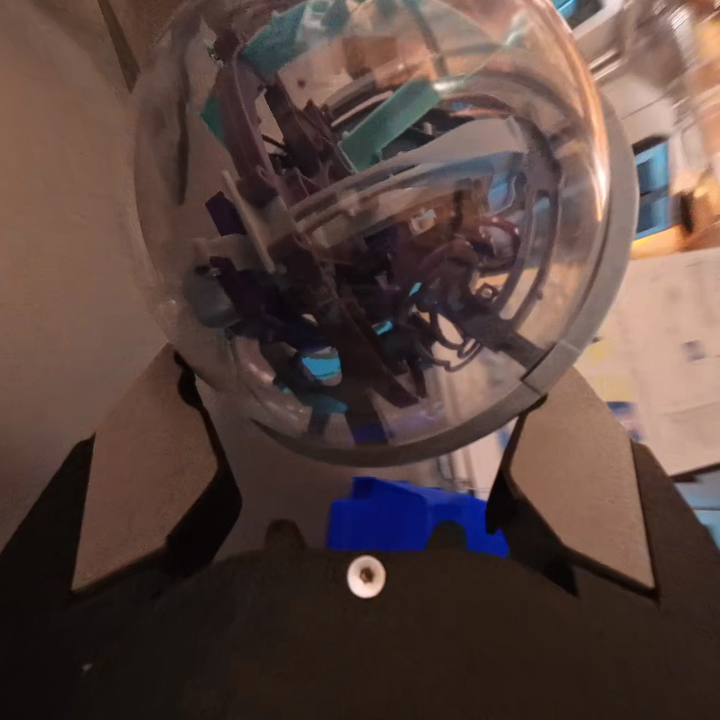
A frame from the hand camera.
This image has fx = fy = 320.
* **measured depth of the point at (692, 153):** 433.7 centimetres.
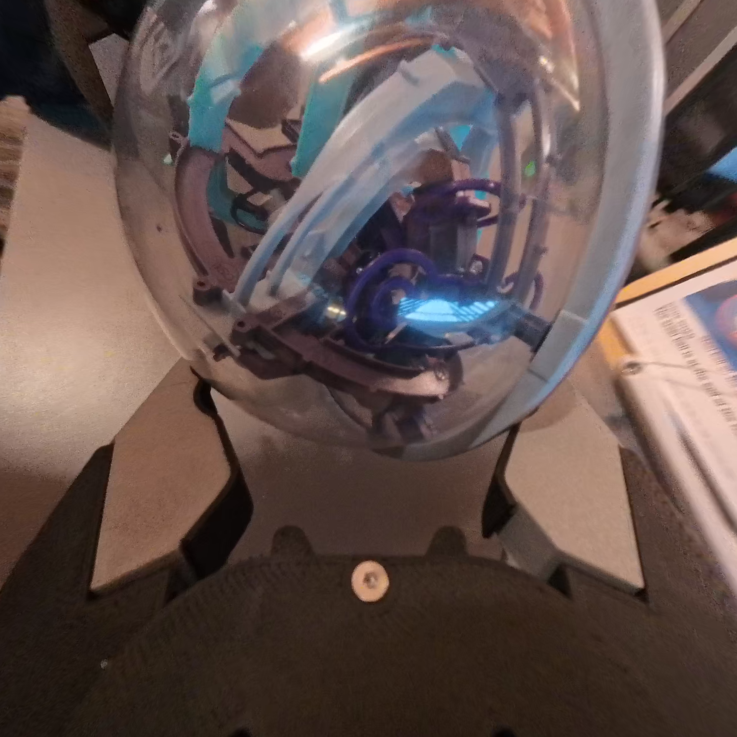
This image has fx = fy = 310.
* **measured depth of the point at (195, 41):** 6.9 centimetres.
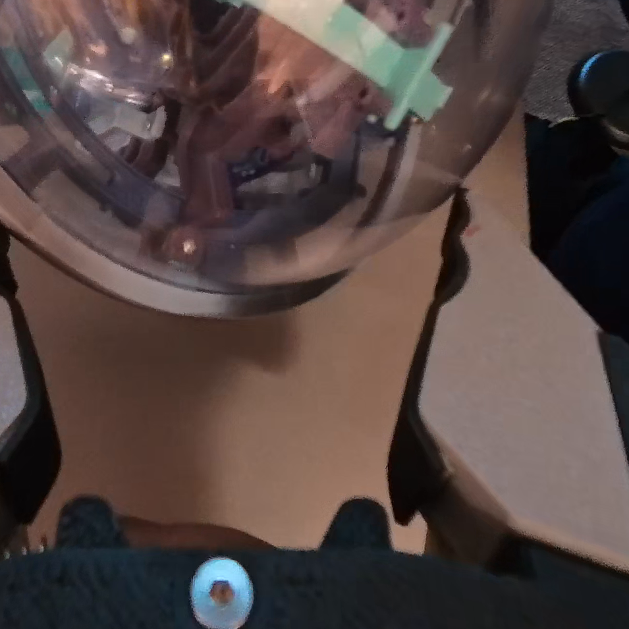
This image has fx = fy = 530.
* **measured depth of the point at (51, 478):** 7.6 centimetres.
